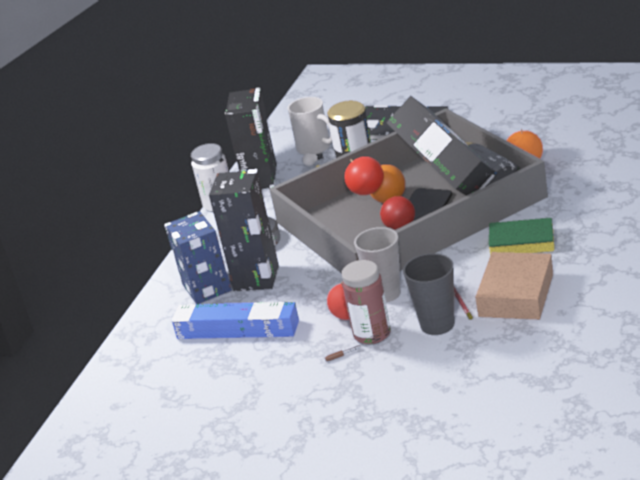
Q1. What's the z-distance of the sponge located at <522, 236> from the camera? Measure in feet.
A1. around 7.6 ft

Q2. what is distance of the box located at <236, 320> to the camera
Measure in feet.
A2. around 7.4 ft

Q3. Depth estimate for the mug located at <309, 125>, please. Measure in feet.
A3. around 8.9 ft

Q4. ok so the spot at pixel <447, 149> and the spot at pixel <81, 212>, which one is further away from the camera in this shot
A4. the spot at pixel <81, 212>

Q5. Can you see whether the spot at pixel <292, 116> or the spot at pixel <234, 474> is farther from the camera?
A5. the spot at pixel <292, 116>

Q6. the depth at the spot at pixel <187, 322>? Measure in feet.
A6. around 7.4 ft

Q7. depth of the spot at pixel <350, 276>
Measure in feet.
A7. around 7.0 ft

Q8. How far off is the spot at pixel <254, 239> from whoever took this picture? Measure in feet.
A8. around 7.6 ft

